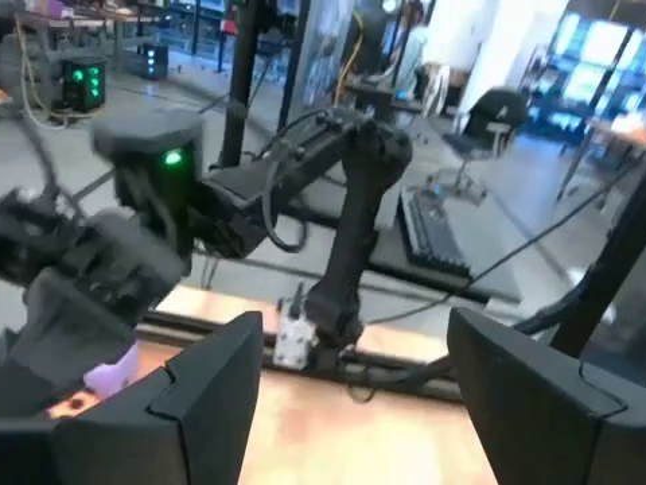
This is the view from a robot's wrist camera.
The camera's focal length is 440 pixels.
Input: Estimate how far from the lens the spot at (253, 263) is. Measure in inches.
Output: 102.5
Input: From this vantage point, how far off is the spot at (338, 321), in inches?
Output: 26.6
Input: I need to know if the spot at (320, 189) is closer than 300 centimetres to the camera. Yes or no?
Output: Yes
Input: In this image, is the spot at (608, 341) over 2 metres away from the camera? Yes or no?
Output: No
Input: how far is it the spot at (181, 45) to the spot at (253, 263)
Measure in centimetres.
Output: 430.4
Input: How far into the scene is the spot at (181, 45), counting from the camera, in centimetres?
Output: 563.6
